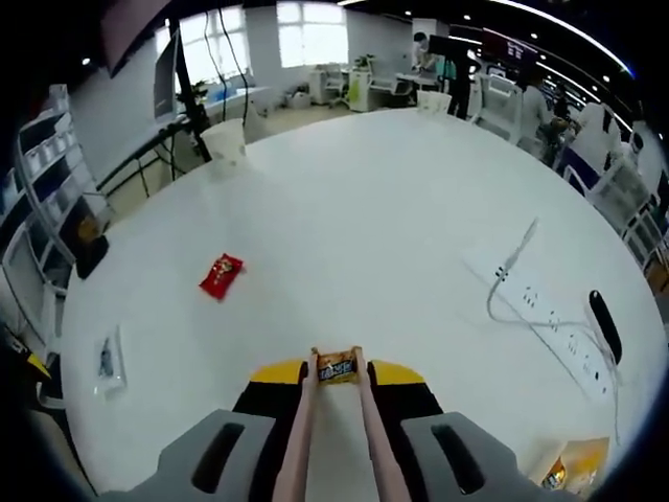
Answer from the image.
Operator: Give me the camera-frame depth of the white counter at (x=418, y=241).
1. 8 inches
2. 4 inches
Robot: 1
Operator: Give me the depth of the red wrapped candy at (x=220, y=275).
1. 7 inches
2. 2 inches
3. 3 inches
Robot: 1
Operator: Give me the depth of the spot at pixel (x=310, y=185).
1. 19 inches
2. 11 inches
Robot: 2
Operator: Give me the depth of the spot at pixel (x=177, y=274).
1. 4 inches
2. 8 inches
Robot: 2
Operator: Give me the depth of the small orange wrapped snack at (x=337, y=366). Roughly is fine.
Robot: 5 inches.
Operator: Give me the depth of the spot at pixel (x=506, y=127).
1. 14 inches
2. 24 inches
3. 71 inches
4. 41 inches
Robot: 4
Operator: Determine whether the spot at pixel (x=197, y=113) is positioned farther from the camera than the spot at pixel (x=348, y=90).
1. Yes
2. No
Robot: 2
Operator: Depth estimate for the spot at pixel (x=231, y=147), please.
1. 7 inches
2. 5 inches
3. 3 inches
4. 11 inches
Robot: 4
